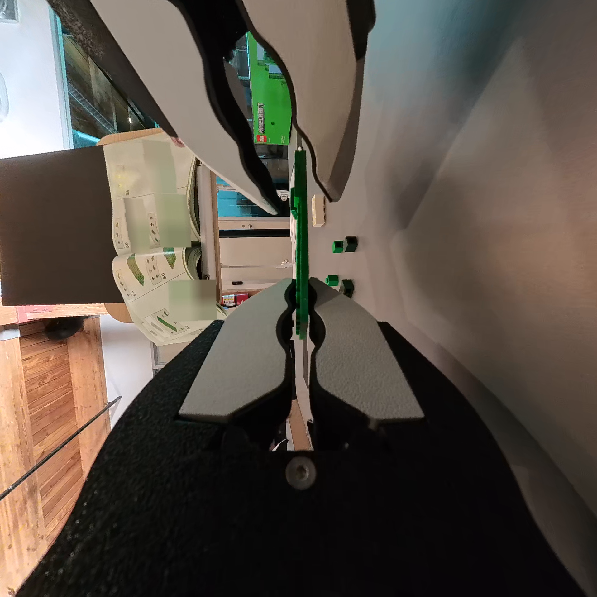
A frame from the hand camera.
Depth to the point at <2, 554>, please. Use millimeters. 2407 millimeters
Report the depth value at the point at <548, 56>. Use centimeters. 6.3 centimeters
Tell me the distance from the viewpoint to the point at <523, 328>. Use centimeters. 7.2 centimeters
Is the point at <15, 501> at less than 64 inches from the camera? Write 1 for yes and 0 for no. 0
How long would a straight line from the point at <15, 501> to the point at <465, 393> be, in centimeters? 406.5 centimeters
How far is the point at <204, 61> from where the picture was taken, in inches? 3.3 inches
